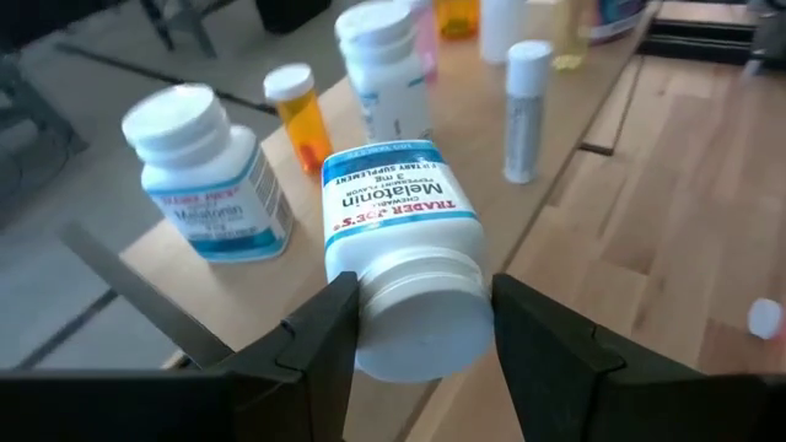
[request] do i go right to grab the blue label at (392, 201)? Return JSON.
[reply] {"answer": false}
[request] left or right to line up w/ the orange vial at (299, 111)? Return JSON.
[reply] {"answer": "left"}
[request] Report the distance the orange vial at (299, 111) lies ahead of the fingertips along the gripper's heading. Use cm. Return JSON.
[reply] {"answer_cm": 13.3}
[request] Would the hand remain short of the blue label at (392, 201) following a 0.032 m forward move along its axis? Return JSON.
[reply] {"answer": false}
